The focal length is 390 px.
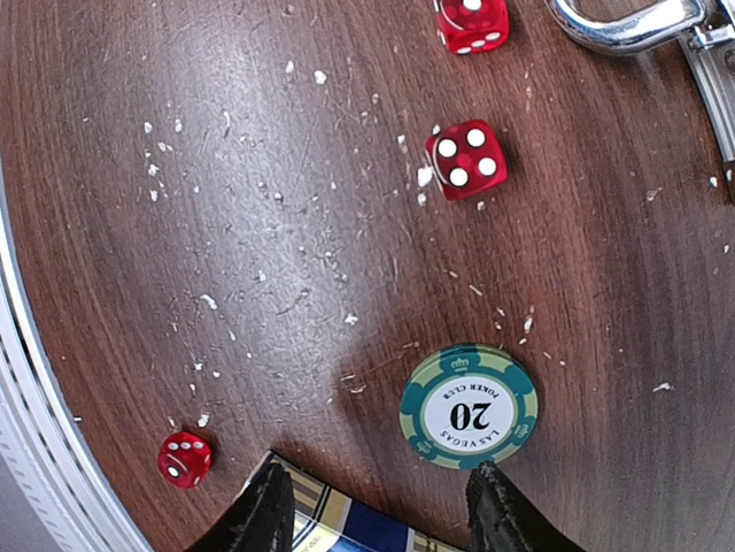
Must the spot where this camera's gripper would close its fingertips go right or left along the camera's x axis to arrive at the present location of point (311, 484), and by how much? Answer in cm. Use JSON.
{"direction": "left", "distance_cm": 2.3}

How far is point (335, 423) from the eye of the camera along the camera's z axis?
118 millimetres

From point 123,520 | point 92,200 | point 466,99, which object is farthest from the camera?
point 123,520

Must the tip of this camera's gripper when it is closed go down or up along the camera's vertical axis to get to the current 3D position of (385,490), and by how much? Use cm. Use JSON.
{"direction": "down", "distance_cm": 2.0}

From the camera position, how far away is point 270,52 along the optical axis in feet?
0.322

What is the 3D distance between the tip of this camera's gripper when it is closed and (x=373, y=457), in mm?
27

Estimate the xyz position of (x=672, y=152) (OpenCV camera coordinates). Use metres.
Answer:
(0.086, -0.035, 0.086)

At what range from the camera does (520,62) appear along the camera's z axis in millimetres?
89

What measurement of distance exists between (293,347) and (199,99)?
0.270 ft

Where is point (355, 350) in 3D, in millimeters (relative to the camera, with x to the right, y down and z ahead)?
(-5, 22, 112)

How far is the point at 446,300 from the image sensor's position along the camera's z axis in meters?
0.105

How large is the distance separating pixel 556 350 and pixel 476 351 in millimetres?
25

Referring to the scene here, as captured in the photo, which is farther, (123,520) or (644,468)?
(123,520)

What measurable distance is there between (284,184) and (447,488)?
0.360ft

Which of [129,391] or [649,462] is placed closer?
[649,462]

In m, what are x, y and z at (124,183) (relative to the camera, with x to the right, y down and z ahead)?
(-0.086, -0.031, 0.114)

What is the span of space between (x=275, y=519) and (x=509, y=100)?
0.391 ft

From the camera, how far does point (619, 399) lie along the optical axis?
0.334 feet

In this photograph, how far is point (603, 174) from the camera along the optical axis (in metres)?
0.091

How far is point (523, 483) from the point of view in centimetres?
11.2

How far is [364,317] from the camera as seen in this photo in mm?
109

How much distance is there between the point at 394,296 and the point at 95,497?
20.8cm

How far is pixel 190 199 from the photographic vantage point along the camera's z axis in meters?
0.111

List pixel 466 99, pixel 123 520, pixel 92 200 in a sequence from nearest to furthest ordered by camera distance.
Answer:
pixel 466 99 → pixel 92 200 → pixel 123 520

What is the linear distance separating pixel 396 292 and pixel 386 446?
51mm

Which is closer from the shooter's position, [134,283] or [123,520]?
[134,283]

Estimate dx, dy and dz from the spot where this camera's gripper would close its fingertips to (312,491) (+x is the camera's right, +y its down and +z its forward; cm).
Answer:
(-2.2, 1.8, 2.4)
